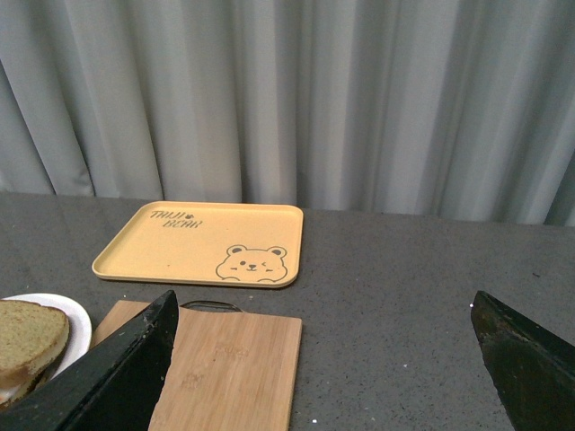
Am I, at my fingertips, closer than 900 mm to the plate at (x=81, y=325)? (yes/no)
Yes
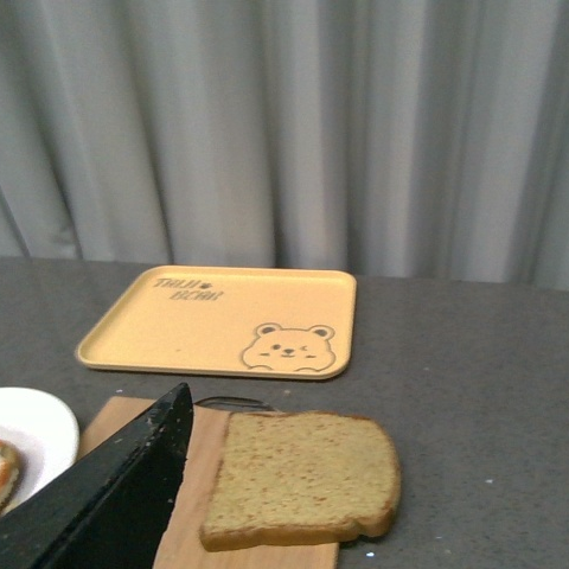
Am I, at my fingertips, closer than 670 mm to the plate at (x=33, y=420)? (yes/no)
Yes
